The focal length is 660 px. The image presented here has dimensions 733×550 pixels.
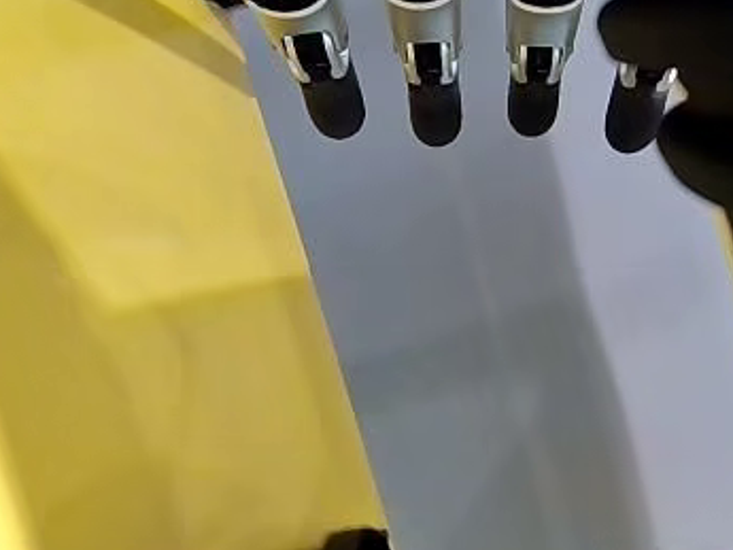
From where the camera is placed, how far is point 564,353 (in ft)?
1.938

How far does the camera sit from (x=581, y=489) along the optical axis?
1.973 feet

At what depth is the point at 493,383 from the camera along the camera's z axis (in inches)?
23.78

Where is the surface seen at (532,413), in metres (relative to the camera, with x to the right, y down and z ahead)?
(0.154, 0.128, 0.601)

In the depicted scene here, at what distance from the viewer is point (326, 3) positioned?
0.139 m

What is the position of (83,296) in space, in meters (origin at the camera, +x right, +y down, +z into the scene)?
(-0.069, 0.005, 0.178)

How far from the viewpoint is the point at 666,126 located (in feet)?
0.210

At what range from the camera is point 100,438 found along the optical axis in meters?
0.167

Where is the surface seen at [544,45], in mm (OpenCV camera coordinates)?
(46, -59, 165)

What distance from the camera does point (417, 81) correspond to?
179 millimetres

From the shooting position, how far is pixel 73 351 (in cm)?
16.9

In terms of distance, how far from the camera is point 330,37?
0.150 metres
